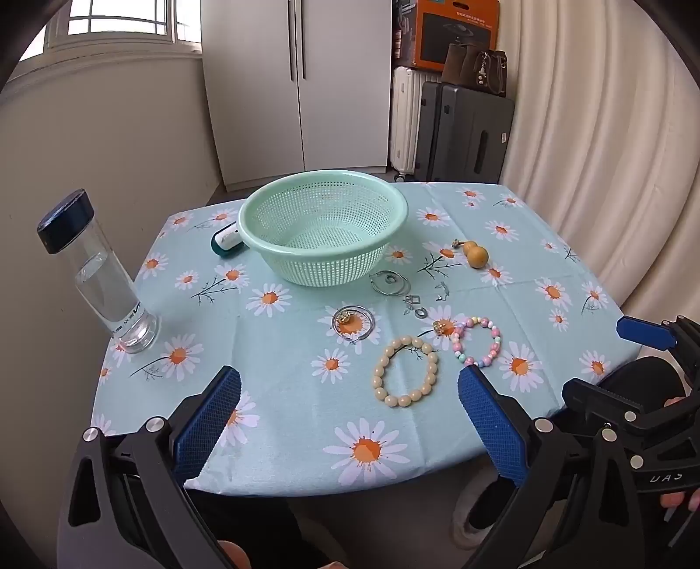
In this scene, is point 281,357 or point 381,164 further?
point 381,164

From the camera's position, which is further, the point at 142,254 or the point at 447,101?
the point at 447,101

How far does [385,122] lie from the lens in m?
1.32

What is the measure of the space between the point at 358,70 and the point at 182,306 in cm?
143.8

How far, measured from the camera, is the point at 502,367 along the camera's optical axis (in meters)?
0.25

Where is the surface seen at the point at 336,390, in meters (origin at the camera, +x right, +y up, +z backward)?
(-0.015, -0.089, -0.240)

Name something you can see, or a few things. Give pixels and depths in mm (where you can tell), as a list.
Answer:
- dark cap (65, 219)
- green mesh basket (324, 206)
- pastel bead bracelet (477, 342)
- cream bead bracelet (405, 371)
- wooden gourd charm (474, 253): 339 mm

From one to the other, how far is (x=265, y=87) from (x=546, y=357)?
156.2 centimetres

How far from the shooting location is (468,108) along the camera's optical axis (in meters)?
0.85

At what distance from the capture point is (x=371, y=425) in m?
0.22

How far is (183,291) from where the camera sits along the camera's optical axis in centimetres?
32.6

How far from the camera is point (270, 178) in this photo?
1.47m

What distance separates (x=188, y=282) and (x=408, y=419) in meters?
0.33

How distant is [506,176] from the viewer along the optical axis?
1082mm

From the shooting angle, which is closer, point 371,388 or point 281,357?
point 371,388

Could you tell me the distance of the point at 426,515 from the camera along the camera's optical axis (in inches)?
17.33

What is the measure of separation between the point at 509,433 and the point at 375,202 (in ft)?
1.17

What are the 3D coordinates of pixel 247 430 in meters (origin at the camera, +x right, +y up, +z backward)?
(-0.094, -0.123, -0.210)
